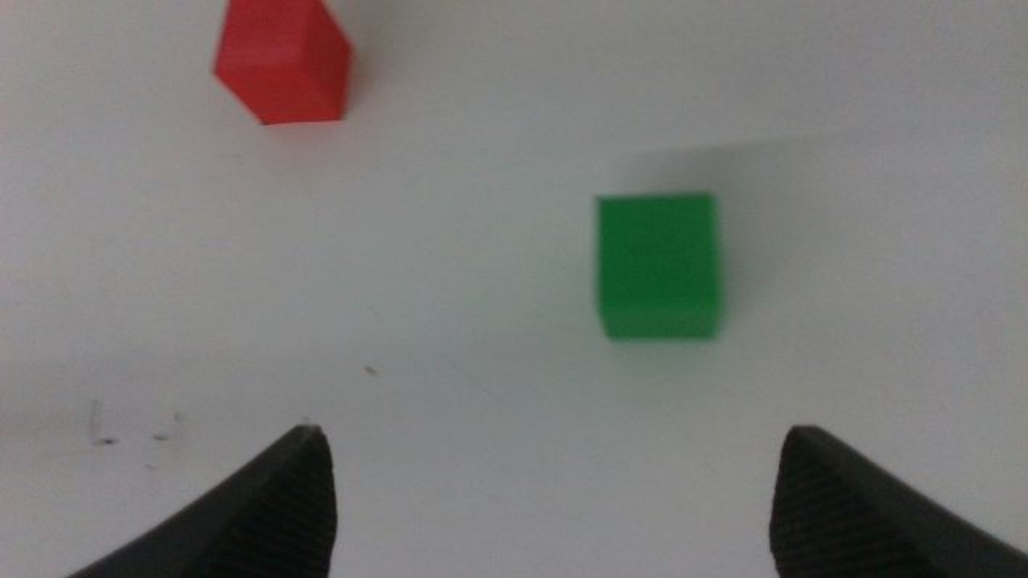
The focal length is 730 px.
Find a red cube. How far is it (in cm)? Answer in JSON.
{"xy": [285, 60], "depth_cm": 36.6}
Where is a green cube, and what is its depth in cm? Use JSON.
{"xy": [657, 264], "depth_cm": 29.6}
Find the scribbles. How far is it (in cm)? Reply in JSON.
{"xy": [130, 426], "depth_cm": 37.5}
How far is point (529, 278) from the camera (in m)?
0.359
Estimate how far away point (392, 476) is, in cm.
34.3
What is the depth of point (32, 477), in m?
0.378
